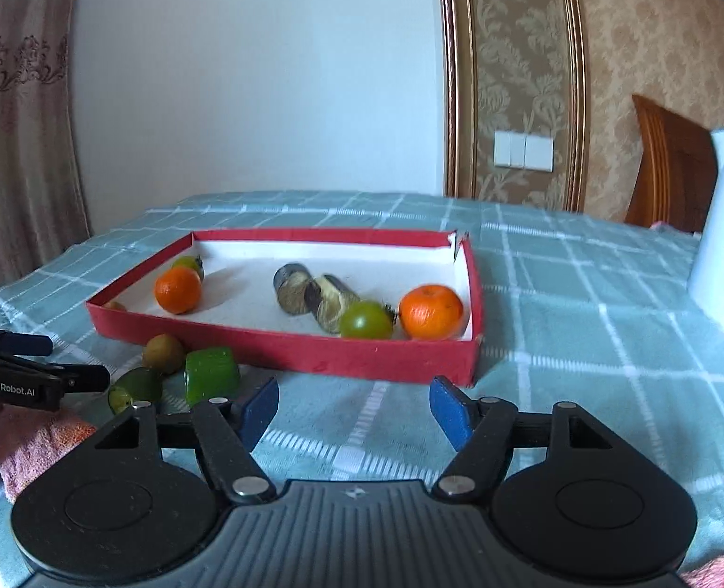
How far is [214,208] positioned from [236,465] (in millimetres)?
667

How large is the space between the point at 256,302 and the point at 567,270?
334 mm

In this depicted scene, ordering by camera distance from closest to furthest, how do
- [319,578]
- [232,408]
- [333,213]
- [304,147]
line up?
[319,578]
[232,408]
[333,213]
[304,147]

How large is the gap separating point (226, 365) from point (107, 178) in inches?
46.19

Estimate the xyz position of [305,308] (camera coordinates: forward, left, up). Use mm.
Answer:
(274, 44, -11)

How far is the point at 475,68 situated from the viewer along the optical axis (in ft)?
2.313

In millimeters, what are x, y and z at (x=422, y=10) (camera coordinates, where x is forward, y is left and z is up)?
(710, -169, 763)

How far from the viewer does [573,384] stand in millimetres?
195

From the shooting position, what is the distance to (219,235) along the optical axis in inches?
15.37

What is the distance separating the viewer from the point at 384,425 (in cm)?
17.8

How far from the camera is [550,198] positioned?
0.841m

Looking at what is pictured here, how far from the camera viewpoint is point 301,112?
85.5cm

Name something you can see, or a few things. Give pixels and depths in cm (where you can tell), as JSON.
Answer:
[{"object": "pink towel", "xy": [30, 436]}, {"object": "white jug", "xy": [714, 230]}, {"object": "red box", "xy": [310, 352], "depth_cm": 20.3}, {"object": "brown round fruit", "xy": [163, 354], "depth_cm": 20.3}]

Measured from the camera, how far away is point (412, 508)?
5.0 centimetres

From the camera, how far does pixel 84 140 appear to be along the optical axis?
85.6cm

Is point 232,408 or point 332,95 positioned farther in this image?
point 332,95

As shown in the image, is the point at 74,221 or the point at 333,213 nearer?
the point at 333,213

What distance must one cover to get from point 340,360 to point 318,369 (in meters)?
0.017
